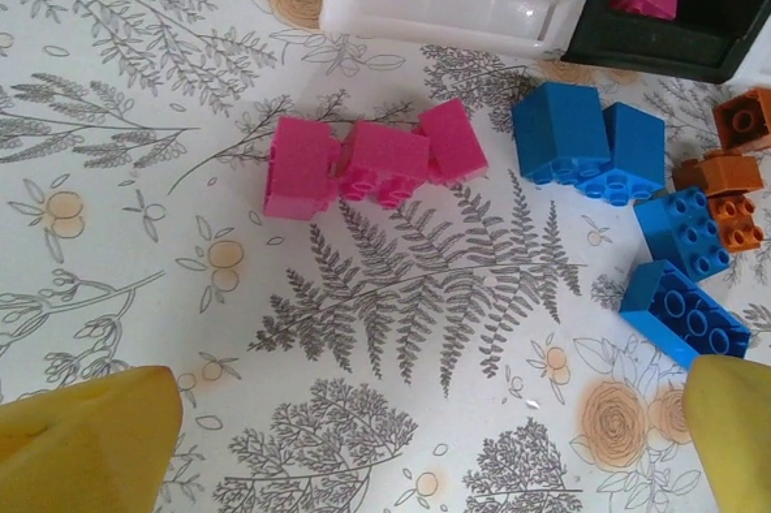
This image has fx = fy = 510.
Query: Tell me, which is farther from the gripper's fingertips: the white container seen at (513, 4) or the pink lego seen at (459, 160)?
Result: The white container
Query: Quick check: is the blue lego seen at (664, 305) within 10 cm of the fingertips on the gripper, as the crow flies? Write 1 for yes and 0 for no.
Result: 0
